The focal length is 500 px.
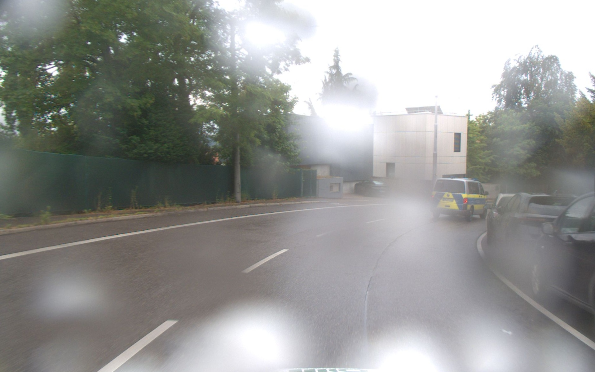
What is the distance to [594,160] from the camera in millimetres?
24634

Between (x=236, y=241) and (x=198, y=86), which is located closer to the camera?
(x=236, y=241)

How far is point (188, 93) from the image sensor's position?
888 inches

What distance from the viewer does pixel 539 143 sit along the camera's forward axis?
5470 cm

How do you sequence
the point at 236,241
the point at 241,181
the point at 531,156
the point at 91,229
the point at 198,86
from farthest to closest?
the point at 531,156
the point at 241,181
the point at 198,86
the point at 91,229
the point at 236,241

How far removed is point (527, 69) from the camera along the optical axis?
57083 millimetres

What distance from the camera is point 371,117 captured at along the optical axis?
5111cm

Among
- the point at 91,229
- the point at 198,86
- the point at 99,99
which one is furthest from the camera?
the point at 198,86

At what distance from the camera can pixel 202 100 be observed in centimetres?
2412

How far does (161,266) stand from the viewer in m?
8.44

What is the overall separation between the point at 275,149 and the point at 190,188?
6.82 m

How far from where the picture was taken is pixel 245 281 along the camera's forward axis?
7.58 metres

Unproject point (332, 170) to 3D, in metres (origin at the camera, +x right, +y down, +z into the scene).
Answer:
(2.41, -0.99, 40.36)

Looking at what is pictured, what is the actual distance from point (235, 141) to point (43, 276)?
58.8 feet

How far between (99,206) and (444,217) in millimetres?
15920

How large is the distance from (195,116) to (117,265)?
13688 mm

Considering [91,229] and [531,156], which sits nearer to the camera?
[91,229]

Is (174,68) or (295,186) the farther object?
(295,186)

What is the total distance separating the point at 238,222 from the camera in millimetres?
16764

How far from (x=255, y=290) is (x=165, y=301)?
1.33 m

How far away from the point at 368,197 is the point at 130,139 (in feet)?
70.4

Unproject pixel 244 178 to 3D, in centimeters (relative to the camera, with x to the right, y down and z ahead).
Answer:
(-302, -22, 2619)

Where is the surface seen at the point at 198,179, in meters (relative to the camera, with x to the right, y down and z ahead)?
(-4.69, -0.15, 22.58)
